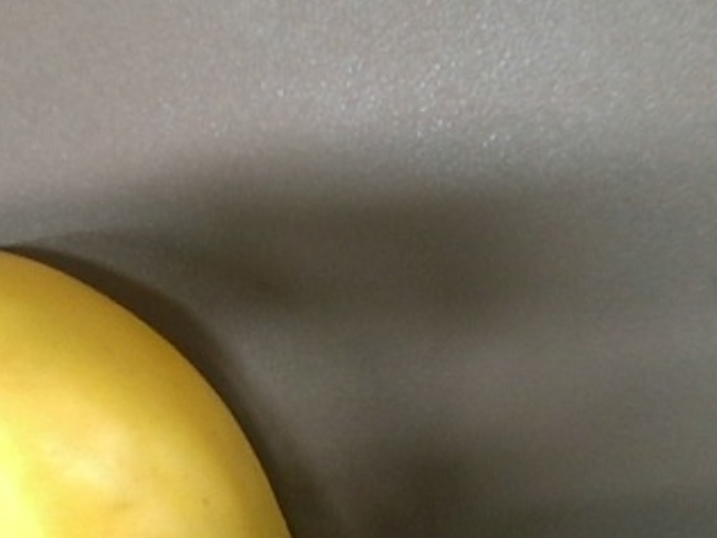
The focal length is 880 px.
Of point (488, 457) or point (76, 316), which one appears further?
point (488, 457)

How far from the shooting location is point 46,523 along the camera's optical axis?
0.12 m

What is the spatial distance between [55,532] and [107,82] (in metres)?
0.07

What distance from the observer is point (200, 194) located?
0.15 meters

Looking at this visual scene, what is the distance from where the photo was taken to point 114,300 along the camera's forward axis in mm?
153

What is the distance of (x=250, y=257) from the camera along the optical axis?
5.90 inches

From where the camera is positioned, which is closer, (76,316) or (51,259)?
(76,316)

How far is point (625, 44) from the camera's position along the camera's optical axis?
0.464 ft

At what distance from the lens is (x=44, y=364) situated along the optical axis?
0.407ft

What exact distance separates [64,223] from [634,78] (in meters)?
0.10

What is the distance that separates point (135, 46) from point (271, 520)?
0.08m

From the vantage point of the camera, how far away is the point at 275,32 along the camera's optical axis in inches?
5.66

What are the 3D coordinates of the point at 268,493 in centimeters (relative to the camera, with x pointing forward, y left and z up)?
(13.9, 1.4, -3.6)

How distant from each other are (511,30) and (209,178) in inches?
2.15

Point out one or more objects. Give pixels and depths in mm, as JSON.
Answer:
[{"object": "banana", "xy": [105, 484], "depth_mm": 123}]

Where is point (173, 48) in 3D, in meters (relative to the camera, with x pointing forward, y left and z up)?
(0.145, 0.031, 0.037)

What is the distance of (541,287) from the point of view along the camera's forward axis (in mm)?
148
